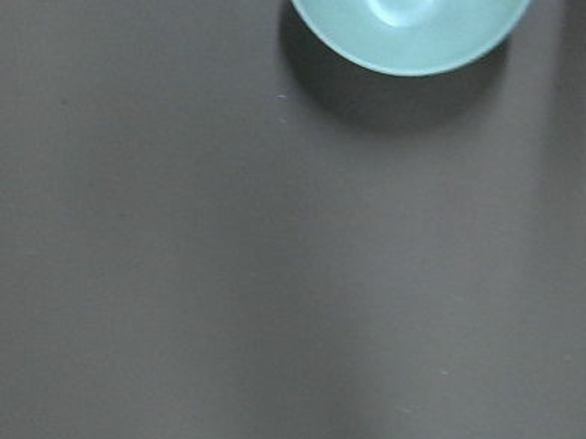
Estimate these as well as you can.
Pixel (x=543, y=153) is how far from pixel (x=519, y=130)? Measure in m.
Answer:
0.019 meters.
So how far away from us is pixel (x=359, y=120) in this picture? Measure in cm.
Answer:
40.6 centimeters.
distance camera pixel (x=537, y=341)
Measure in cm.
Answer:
39.1 centimeters.
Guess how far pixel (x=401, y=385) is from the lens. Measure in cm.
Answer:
40.1 centimeters.
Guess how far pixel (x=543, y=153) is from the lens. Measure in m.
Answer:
0.392 meters.
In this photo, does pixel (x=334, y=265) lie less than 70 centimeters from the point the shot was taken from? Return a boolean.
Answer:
True
